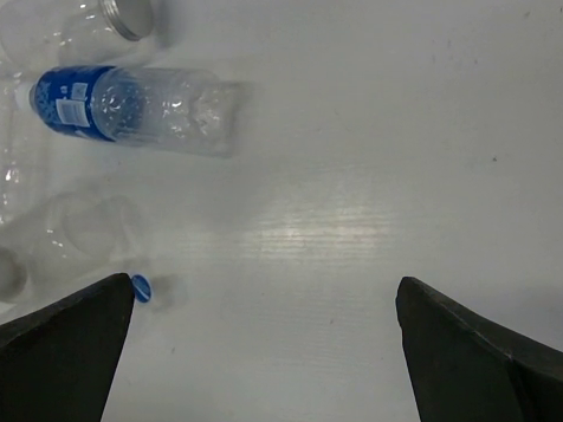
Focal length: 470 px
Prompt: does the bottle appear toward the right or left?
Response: left

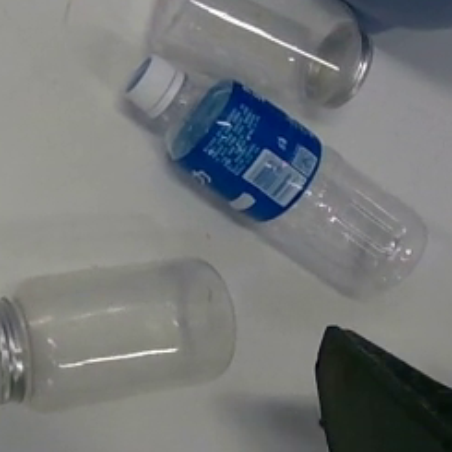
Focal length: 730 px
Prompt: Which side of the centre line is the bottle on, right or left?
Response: right

